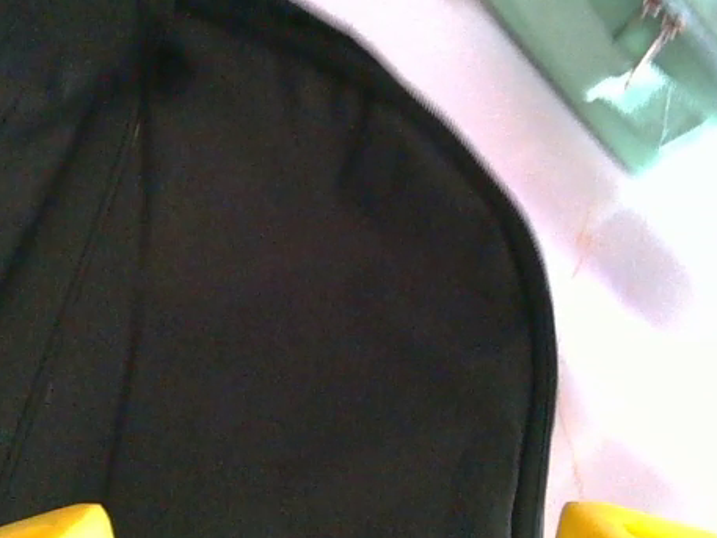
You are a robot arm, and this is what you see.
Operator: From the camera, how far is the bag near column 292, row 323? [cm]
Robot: approximately 22.8 cm
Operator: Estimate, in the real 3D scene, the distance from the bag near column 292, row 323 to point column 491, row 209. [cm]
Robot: approximately 8.8 cm
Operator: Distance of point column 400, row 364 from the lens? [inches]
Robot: approximately 9.1 in
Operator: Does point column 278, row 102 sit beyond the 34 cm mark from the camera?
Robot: nope
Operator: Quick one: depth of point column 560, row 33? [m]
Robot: approximately 0.380 m
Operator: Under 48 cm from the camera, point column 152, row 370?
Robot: yep
